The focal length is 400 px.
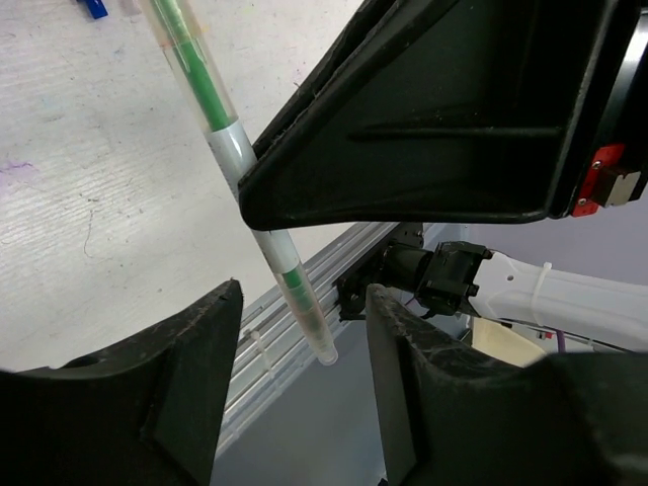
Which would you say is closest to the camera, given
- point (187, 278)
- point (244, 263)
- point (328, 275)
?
point (187, 278)

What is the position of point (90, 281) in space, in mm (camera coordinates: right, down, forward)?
(-156, 24, 272)

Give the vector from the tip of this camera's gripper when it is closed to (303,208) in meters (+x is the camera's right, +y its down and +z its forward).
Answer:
(0.002, -0.027, -0.044)

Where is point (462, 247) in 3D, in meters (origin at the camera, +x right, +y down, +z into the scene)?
(0.172, 0.001, 0.469)

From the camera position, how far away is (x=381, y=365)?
0.10 m

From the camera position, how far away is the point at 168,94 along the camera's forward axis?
283 mm

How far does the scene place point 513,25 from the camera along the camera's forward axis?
3.48 inches

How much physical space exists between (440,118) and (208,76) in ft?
0.18

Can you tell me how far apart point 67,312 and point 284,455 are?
0.34 metres

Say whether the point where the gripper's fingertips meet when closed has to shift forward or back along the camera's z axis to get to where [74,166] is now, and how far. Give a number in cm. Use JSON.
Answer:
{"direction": "forward", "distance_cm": 9.9}

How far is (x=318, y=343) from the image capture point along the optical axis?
149 mm

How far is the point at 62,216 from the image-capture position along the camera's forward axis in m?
0.25

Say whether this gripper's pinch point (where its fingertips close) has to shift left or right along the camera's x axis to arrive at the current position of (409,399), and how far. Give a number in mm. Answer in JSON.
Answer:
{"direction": "right", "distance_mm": 23}

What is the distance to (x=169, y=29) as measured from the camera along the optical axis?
83 millimetres

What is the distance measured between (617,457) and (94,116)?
29.3cm

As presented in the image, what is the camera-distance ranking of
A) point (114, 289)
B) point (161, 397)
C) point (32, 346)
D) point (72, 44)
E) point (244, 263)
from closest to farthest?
point (161, 397) → point (72, 44) → point (32, 346) → point (114, 289) → point (244, 263)

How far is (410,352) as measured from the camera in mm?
82

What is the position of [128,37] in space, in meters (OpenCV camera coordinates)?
(-0.122, -0.135, 0.255)

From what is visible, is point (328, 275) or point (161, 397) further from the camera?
point (328, 275)

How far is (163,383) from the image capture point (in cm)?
7.5

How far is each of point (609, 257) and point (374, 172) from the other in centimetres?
70.7

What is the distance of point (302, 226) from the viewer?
0.11 metres

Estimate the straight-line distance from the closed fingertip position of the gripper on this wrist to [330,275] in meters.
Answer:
0.34

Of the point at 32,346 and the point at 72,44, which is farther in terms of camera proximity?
the point at 32,346

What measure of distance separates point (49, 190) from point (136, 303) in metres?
0.10

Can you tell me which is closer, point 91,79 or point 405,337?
point 405,337

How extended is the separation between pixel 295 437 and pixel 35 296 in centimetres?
36.8
